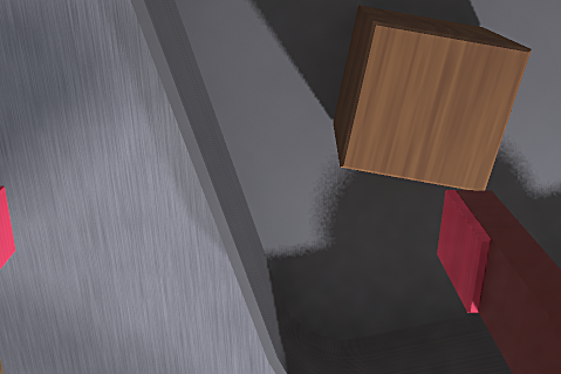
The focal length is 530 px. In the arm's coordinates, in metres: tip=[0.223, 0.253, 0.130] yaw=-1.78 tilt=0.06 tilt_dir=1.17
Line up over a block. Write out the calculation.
Block: at (425, 97)
Where the gripper would land: (260, 100)
Error right in the image ≈ 0.057 m
Error up in the image ≈ 0.017 m
Image right, in the arm's axes = (cos(yaw), sin(yaw)) = (cos(-1.78), sin(-1.78)) = (-0.208, -0.978)
Image up, in the arm's axes = (-sin(yaw), cos(yaw)) = (0.978, -0.208)
Move = error right × image right + error up × image up = 0.057 × (-0.208, -0.978) + 0.017 × (0.978, -0.208) = (0.005, -0.059) m
Goal = tip + move = (0.223, 0.253) + (0.005, -0.059) = (0.228, 0.194) m
Length of the move = √(0.005² + (-0.059)²) = 0.059 m
Lined up before moving (within 0.02 m)? 0.059 ≥ 0.02, so no
